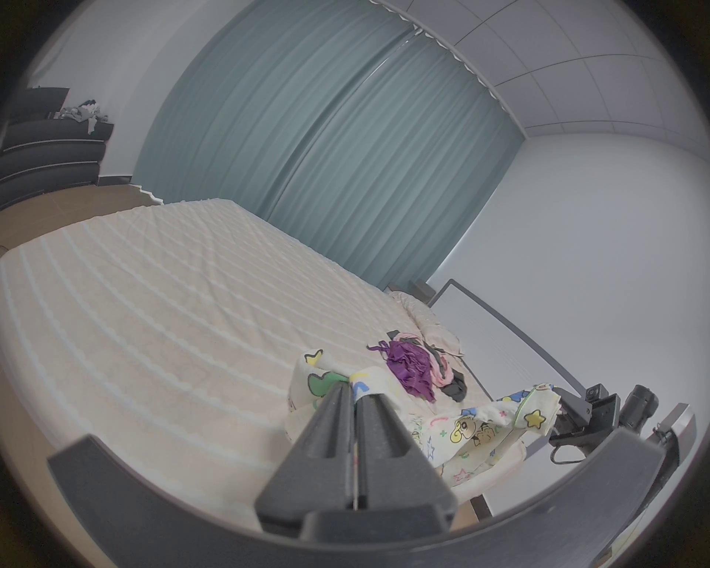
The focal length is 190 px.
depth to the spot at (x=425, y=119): 4.4 ft
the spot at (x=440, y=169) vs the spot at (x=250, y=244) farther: The spot at (x=440, y=169)
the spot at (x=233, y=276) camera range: 1.8 ft
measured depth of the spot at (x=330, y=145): 4.4 ft
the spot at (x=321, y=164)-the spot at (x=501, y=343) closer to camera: The spot at (x=501, y=343)
